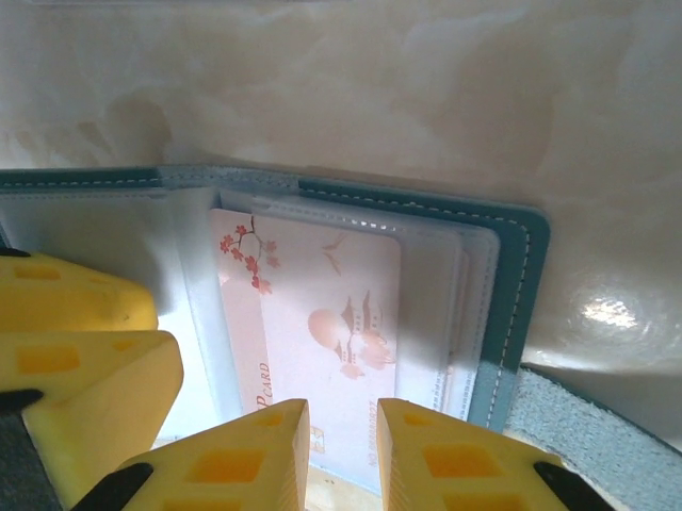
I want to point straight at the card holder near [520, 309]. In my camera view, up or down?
Go up.
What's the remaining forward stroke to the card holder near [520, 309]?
About 12 mm along the axis.
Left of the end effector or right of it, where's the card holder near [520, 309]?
My answer: right.
